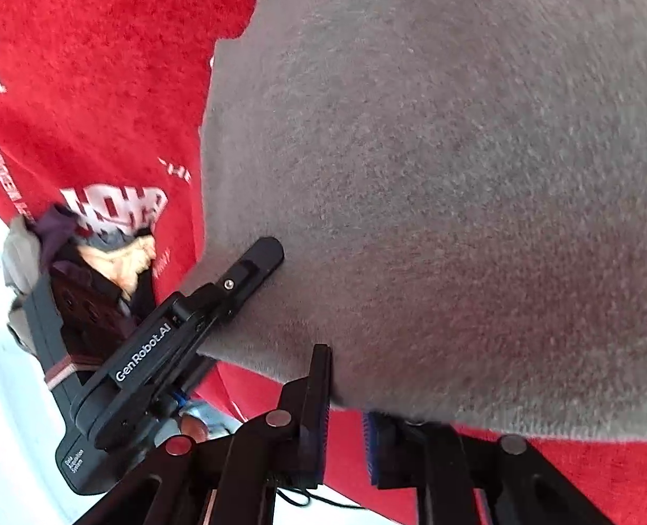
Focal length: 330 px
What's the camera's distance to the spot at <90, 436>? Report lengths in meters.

0.090 meters.

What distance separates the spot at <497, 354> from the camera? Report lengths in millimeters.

75 millimeters.

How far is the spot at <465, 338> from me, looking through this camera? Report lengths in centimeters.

8.4 centimeters.

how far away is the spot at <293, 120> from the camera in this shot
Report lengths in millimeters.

155 millimeters.

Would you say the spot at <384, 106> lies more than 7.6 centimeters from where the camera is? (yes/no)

Yes.

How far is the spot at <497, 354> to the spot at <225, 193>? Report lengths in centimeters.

19.6 centimeters.

